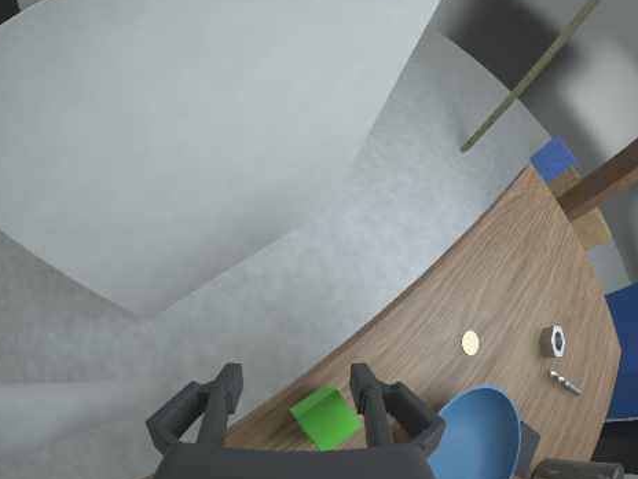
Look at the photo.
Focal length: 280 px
To center the block at (326,417) on the gripper's axis, what sideways and vertical motion is required? Round it. Write numbers in words. two centimetres right, two centimetres down
Checking alignment with the drill bit: does the arm go left or right? right
In the hand cam, gripper up or down to aim squarely at the bowl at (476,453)? down
Compute the distance from the fingertips to the coin. Round it. Write numbers in words. eighteen centimetres
